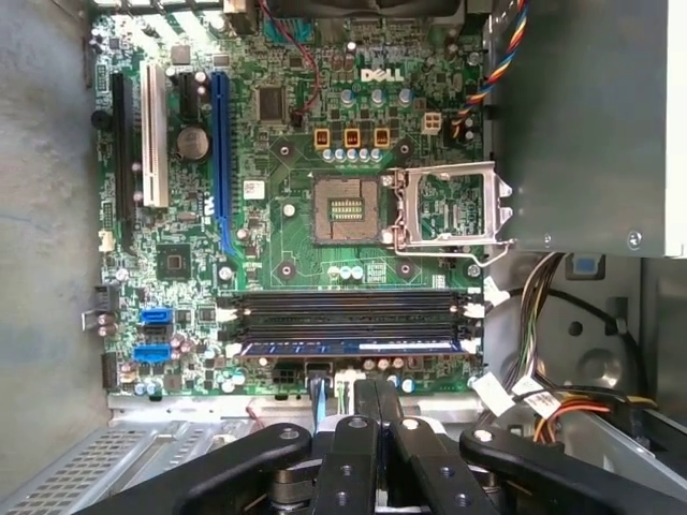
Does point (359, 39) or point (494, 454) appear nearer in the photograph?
point (494, 454)

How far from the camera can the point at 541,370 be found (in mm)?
280

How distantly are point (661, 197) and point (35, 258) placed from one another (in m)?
0.276

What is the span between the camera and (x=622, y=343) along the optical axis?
0.919 feet

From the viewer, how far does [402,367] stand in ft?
0.875

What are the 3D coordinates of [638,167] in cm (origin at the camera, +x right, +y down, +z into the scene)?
(9.6, -3.1, 13.7)

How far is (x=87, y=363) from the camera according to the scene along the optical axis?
10.32 inches

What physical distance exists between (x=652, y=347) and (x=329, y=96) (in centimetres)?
26.1

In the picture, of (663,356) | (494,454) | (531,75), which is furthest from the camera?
(663,356)

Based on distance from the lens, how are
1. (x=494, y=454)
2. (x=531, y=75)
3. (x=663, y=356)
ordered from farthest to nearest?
(x=663, y=356), (x=531, y=75), (x=494, y=454)

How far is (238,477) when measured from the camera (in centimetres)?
9.2

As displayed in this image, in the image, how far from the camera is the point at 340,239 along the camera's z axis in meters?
0.268

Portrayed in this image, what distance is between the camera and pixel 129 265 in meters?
0.272

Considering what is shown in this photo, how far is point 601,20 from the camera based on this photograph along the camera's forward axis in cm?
15.4

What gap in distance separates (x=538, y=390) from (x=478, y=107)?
0.173 m

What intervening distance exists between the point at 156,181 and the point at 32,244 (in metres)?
0.072

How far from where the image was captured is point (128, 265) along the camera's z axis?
0.272 m

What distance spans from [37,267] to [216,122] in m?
0.127

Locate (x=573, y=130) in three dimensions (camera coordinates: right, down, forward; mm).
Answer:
(96, -55, 176)

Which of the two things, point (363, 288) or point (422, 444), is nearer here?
point (422, 444)

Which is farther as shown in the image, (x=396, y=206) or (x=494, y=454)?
(x=396, y=206)

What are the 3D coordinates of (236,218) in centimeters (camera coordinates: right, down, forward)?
(-6.8, -2.8, 27.0)

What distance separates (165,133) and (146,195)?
0.043 metres
